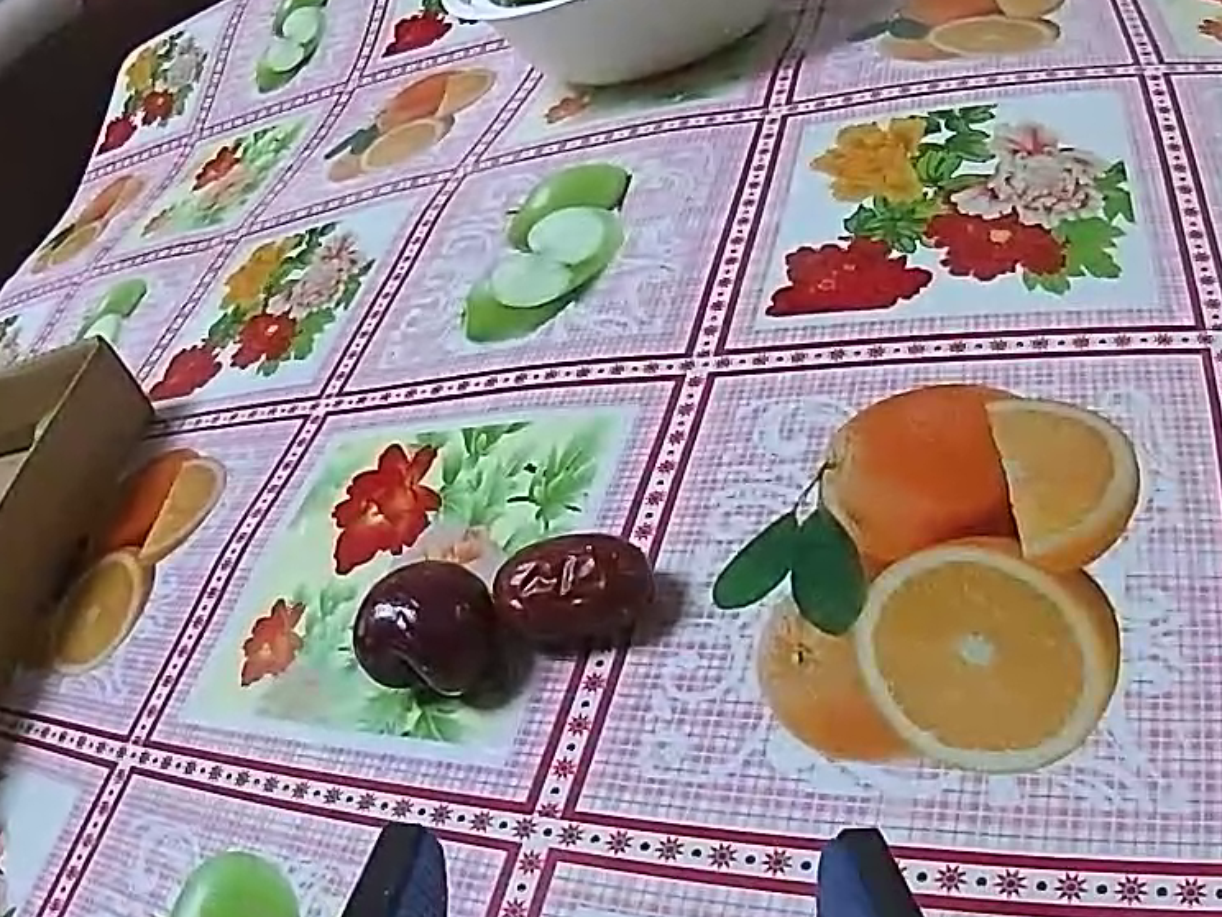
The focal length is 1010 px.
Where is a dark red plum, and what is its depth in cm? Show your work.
Location: (427, 623)
Edges: (352, 631), (506, 631)
Apparent span = 506 - 352 = 154 px
Physical span ≈ 3.2 cm
Depth = focal length × physical span / apparent span = 1010 × 3.2 / 154 = 21.0 cm
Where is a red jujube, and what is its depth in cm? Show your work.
Location: (575, 587)
Edges: (498, 610), (656, 579)
Apparent span = √((656 - 498)² + (610 - 579)²) = 161 px
Physical span ≈ 3.1 cm
Depth = focal length × physical span / apparent span = 1010 × 3.1 / 161 = 19.4 cm
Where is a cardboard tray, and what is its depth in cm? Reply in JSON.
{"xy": [5, 562], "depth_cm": 27.0}
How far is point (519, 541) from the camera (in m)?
0.23
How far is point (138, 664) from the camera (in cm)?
25.3
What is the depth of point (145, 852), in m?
0.21
